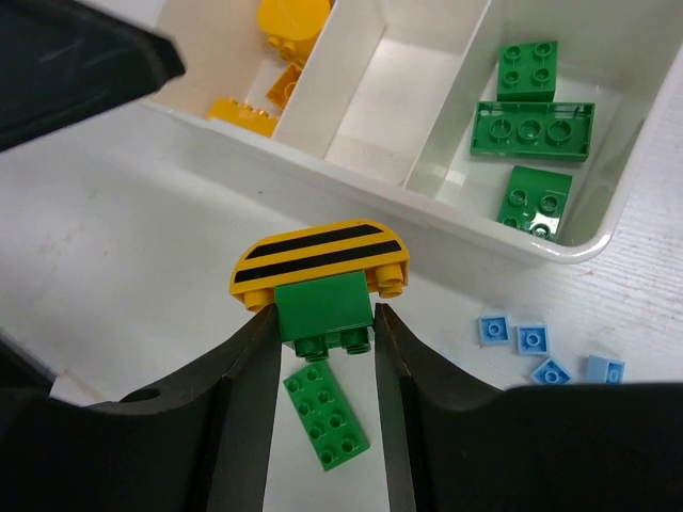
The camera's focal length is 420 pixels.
Input: Please determine how far apart the light blue lego @ x=494, y=328 and the green lego brick @ x=337, y=437 are.
A: 12 cm B: 25 cm
Output: A
Input: Give me the depth of the light blue lego @ x=494, y=328.
A: 24 cm B: 15 cm
Output: A
Input: From the camera, how far is the green lego brick @ x=337, y=437?
A: 26 cm B: 13 cm
Output: A
Input: Before the grasp: does the light blue lego @ x=494, y=328 fit within a 3 cm grip aperture?
A: No B: Yes
Output: B
Input: length the green lego brick @ x=337, y=437 please
A: 4 cm B: 2 cm C: 6 cm
Output: C
